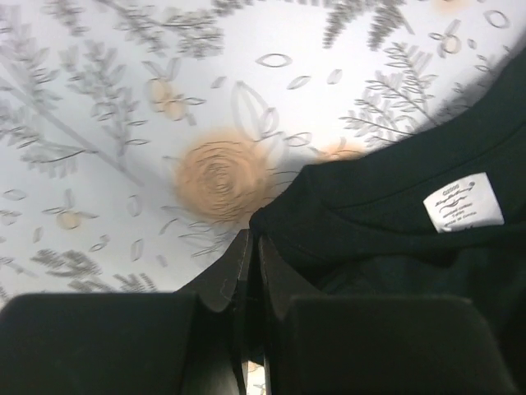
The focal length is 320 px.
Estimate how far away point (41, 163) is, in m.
0.14
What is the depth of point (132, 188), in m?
0.15
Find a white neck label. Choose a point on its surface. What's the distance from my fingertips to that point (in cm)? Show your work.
Where the fingertips would meet: pixel (253, 239), depth ≈ 14.9 cm
White neck label: pixel (464, 205), depth ≈ 15.3 cm
Forward = object depth - fingertip depth = 15.3 - 14.9 = 0.4 cm
Right of the fingertips ≈ 10.1 cm
Down from the fingertips ≈ -1.6 cm
Total distance = sqrt(forward^2 + right^2 + down^2) = sqrt(0.4^2 + 10.1^2 + (-1.6)^2) = 10.2 cm
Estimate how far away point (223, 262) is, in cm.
10.4
